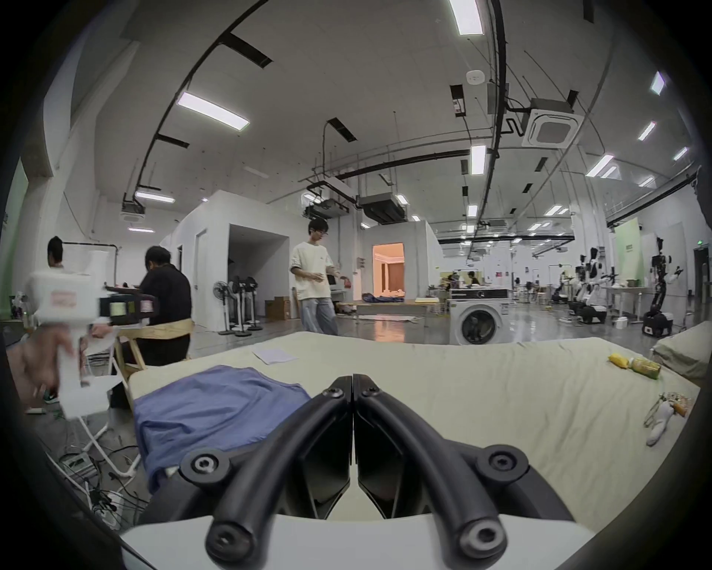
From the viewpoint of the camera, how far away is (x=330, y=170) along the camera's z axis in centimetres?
670.5

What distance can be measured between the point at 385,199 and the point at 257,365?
19.094 ft

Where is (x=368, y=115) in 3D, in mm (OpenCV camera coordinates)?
(303, -4460, 4372)

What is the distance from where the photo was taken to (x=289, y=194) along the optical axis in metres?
8.459

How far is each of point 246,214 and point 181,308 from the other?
4191mm

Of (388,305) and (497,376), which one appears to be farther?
(388,305)

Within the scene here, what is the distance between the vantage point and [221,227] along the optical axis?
12.866 feet

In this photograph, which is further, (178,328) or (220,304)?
(220,304)

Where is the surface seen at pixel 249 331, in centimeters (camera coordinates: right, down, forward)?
(-219.6, 94.0, 389.2)

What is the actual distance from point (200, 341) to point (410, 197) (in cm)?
967.5

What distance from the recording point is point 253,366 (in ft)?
2.450

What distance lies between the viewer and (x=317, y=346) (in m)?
1.114

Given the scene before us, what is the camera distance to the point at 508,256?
704.3 cm

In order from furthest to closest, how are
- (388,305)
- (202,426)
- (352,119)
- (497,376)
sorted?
1. (352,119)
2. (388,305)
3. (497,376)
4. (202,426)

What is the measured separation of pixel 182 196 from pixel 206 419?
11275 mm

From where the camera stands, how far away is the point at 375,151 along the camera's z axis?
5.993m

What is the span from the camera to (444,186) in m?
7.997

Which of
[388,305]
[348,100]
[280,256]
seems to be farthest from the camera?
[280,256]

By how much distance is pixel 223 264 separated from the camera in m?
3.990

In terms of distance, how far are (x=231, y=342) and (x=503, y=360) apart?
366.2 centimetres

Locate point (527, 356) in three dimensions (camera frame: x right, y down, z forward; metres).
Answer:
(0.738, 0.308, 0.683)

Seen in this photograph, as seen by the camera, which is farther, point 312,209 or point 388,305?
point 312,209

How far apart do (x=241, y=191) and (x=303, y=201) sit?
9.531ft
